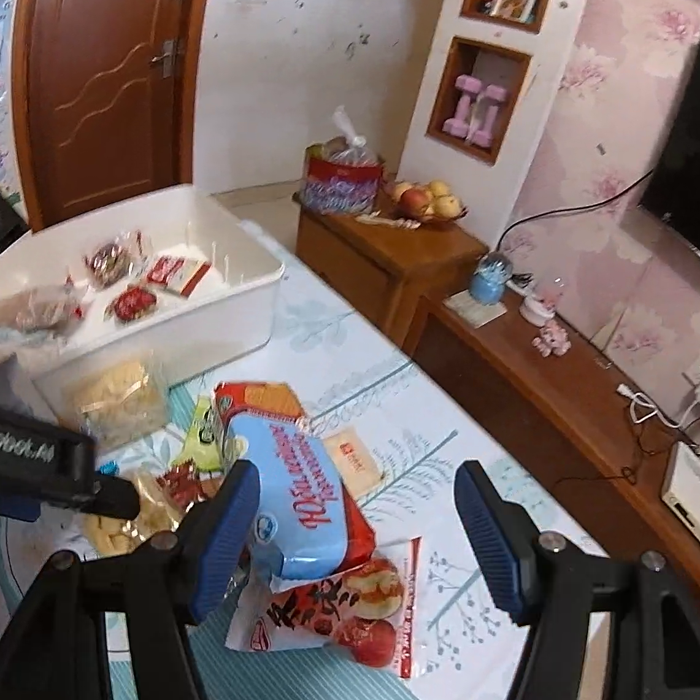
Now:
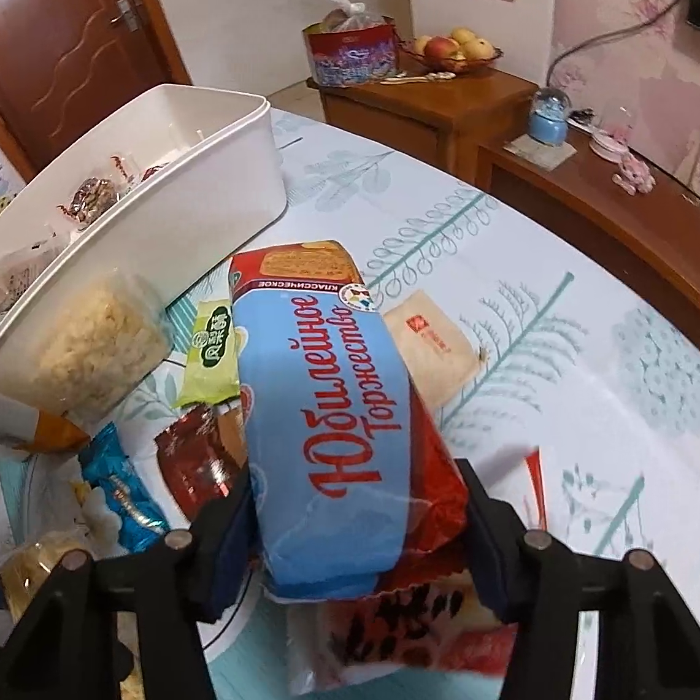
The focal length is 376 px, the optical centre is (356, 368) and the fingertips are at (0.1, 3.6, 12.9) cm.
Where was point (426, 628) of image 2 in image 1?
[334, 609]
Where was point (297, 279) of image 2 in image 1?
[269, 411]
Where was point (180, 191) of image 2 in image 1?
[207, 316]
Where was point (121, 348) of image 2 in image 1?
[140, 411]
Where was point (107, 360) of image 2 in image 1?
[128, 416]
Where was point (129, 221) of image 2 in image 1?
[167, 326]
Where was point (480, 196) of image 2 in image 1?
[406, 364]
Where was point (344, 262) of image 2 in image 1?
[295, 403]
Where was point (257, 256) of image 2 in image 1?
[241, 387]
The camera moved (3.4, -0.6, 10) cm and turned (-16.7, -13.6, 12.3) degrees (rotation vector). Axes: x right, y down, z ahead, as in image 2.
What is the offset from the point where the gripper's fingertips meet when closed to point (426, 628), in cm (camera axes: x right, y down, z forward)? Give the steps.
In image 1: (334, 609)
Lens distortion: too large to triangulate
Depth ≈ 9.9 cm
Right of the camera ≈ 2.3 cm
Down from the camera ≈ 8.5 cm
From the fingertips = (right, down, depth) - fingertips = (2.3, 8.5, 9.9) - (0.1, 3.6, 12.9) = (2.2, 4.9, -3.0) cm
If I closed now, would that point be between the fingertips? no
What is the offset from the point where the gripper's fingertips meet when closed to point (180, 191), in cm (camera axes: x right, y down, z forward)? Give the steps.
In image 1: (207, 316)
Lens distortion: too large to triangulate
Depth ≈ 17.4 cm
Right of the camera ≈ -9.7 cm
Down from the camera ≈ -9.7 cm
From the fingertips = (right, down, depth) - fingertips = (-9.7, -9.7, 17.4) - (0.1, 3.6, 12.9) = (-9.8, -13.3, 4.5) cm
If I closed now, would that point be between the fingertips? no
